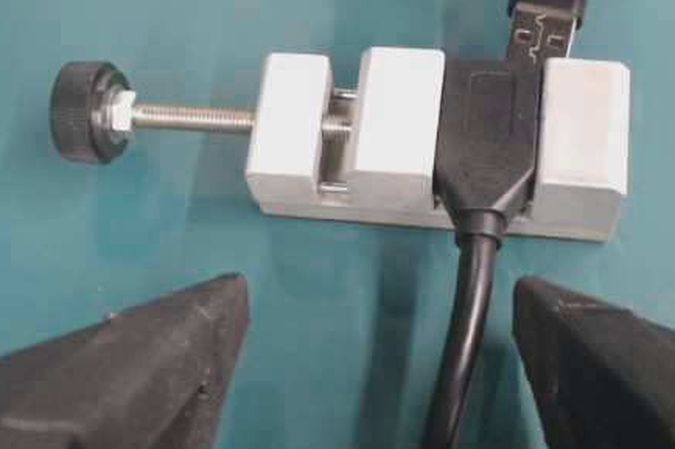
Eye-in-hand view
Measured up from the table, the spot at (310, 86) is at 1.9 centimeters.
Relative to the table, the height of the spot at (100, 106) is 2.2 centimeters.
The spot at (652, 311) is 0.0 centimeters above the table.
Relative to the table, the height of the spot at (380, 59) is 2.3 centimeters.
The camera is 16.9 centimeters above the table.
